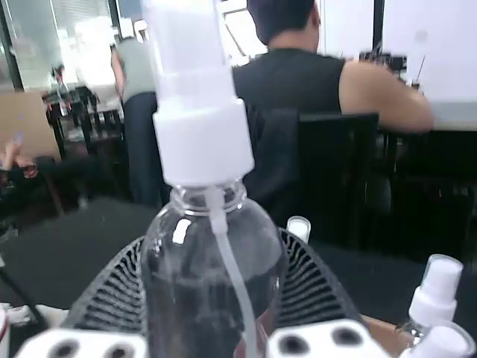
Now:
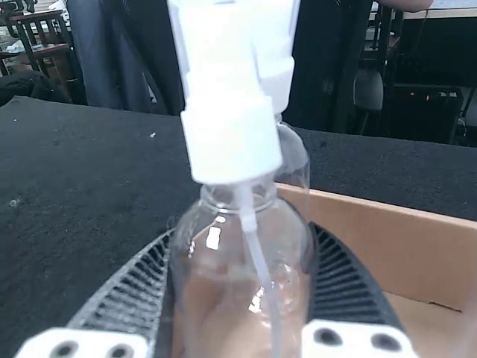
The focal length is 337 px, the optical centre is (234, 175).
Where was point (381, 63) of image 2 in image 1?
[390, 169]
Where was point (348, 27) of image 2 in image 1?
[354, 155]
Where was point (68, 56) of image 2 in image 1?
[118, 143]
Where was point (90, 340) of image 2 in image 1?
on the gripper
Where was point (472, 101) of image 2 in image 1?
out of view
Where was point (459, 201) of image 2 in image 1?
hidden
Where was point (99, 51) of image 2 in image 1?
[147, 143]
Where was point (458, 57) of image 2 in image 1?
[463, 163]
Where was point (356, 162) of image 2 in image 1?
[352, 272]
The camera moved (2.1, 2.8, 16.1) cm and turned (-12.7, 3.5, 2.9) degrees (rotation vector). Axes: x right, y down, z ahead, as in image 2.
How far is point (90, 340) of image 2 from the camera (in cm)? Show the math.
In image 1: it moves with the camera, so can't triangulate
Estimated depth ≈ 7.6 cm
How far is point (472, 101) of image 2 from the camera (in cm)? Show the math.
In image 1: out of view, so can't triangulate
Estimated depth ≈ 135.3 cm
